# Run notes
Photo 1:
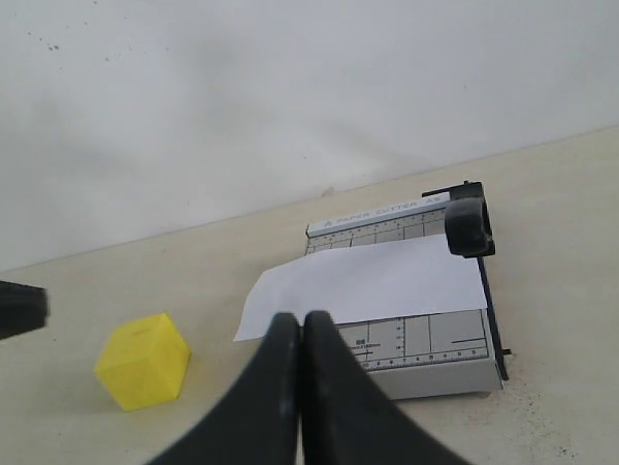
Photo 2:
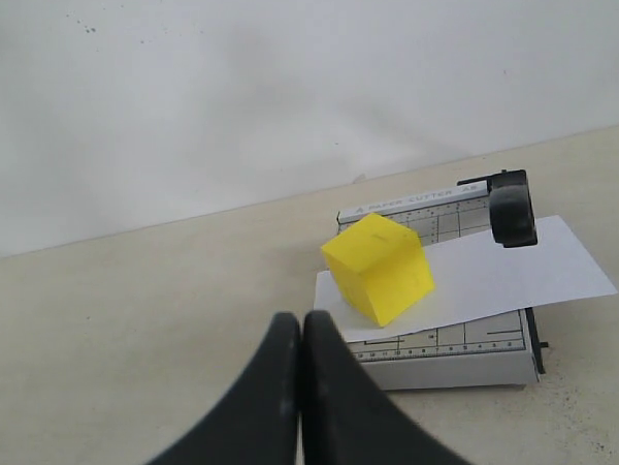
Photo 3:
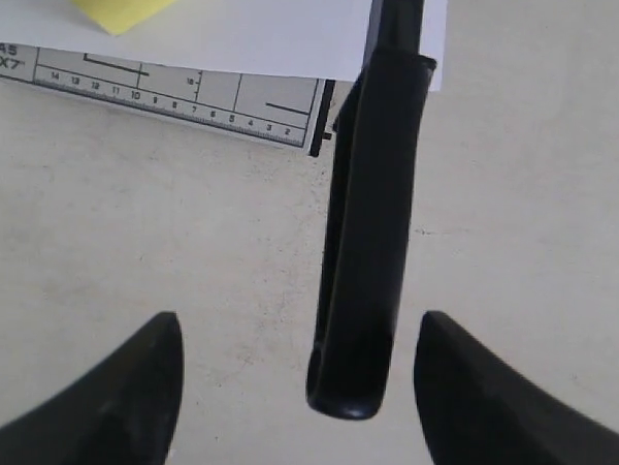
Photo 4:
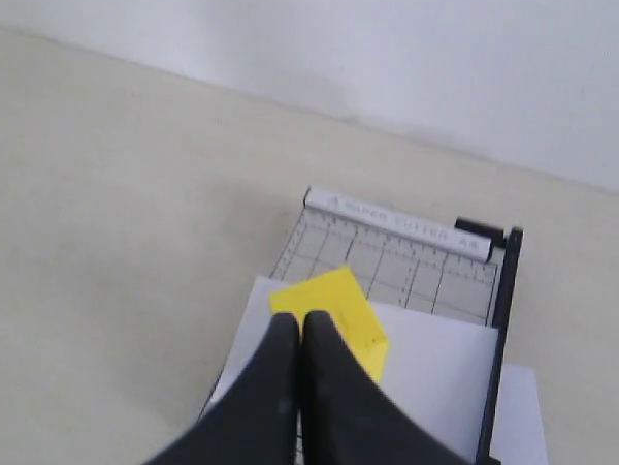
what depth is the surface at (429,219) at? 50.1 cm
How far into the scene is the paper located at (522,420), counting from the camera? 38.6 cm
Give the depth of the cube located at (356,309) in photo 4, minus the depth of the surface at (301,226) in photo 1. -36.0 cm
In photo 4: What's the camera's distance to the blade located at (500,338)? 37.8 cm
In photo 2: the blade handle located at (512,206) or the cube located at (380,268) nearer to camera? the blade handle
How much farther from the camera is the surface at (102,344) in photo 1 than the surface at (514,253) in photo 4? 21.4 cm
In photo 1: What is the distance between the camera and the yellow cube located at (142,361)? 47.8 cm
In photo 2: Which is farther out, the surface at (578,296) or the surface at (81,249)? the surface at (81,249)
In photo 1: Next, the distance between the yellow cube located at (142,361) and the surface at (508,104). 49.8 cm
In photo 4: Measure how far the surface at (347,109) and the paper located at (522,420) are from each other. 35.5 cm
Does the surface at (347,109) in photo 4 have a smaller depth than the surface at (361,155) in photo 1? yes
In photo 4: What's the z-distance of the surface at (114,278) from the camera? 47.0 cm
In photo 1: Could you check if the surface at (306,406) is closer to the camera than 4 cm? no
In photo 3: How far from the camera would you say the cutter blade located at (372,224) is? 13.4 cm
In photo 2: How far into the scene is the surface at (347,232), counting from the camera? 44.3 cm
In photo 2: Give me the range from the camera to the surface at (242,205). 81.0 cm
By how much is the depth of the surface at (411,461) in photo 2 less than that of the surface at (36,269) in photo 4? 41.4 cm
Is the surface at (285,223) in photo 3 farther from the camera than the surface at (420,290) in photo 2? no
